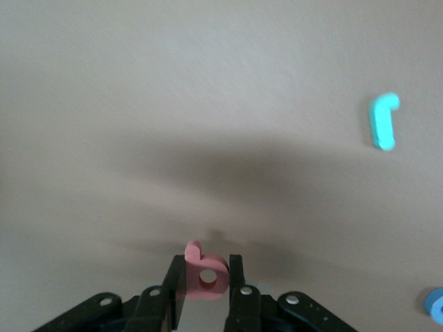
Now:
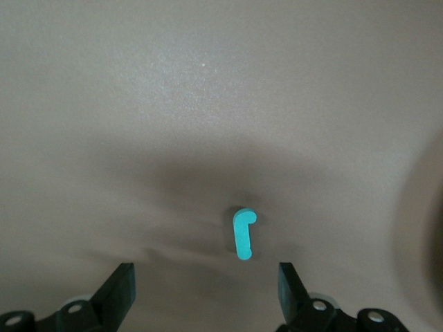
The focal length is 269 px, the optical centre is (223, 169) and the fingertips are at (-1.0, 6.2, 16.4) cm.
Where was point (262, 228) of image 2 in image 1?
[407, 112]
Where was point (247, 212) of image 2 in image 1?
[388, 97]
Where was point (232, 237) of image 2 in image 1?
[372, 127]
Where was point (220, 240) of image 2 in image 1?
[357, 134]
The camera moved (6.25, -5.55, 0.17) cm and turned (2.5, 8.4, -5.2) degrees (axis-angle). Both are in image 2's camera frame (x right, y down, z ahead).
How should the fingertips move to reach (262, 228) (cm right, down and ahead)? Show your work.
Match in image 1: (407, 112)
Lens distortion: small
With the camera's turn undone = (407, 112) rotated by (-2.5, -8.4, 5.2) degrees = (356, 142)
Shift in x = 356 − 262 = 94 px
Pixels from centre = 356 − 223 = 133 px
Depth = (focal length × move right − pixels from centre × move ahead) / shift = (269 × 6.25 − 133 × 0.17) / 94 = (1681.25 − 22.61) / 94 = 1658.64 / 94 = 17.6 cm
Right of the camera = (x − centre x) × depth / focal length = (262 − 223) × 17.6 / 269 = 2.6 cm
Down from the camera = (y − centre y) × depth / focal length = (228 − 169) × 17.6 / 269 = 3.9 cm
Offset = (right, down, depth) − fingertips = (2.6, 3.9, 17.6) − (-1.0, 6.2, 16.4) = (3.6, -2.3, 1.2) cm
Between the fingers? no
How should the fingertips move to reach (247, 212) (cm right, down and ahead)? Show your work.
Match in image 1: (388, 97)
Lens distortion: small
With the camera's turn undone = (388, 97) rotated by (-2.5, -8.4, 5.2) degrees = (341, 127)
Shift in x = 341 − 247 = 94 px
Pixels from centre = 341 − 223 = 118 px
Depth = (focal length × move right − pixels from centre × move ahead) / shift = (269 × 6.25 − 118 × 0.17) / 94 = (1681.25 − 20.06) / 94 = 1661.19 / 94 = 17.7 cm
Right of the camera = (x − centre x) × depth / focal length = (247 − 223) × 17.7 / 269 = 1.6 cm
Down from the camera = (y − centre y) × depth / focal length = (212 − 169) × 17.7 / 269 = 2.8 cm
Offset = (right, down, depth) − fingertips = (1.6, 2.8, 17.7) − (-1.0, 6.2, 16.4) = (2.6, -3.4, 1.3) cm
Between the fingers? no
